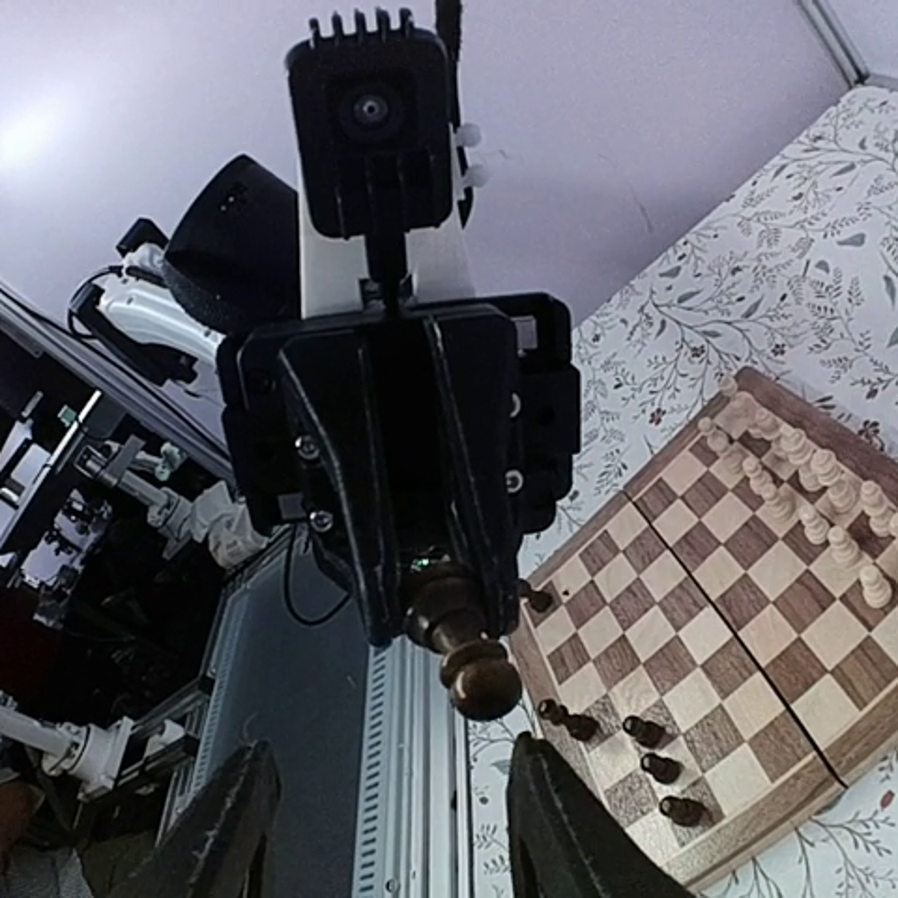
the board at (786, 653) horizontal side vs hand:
right
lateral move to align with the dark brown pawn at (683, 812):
right by 16 centimeters
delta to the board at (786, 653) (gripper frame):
right by 22 centimeters, down by 14 centimeters and forward by 15 centimeters
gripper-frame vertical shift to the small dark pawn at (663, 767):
down by 20 centimeters
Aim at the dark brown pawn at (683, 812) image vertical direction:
down
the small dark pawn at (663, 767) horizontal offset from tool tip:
right by 16 centimeters
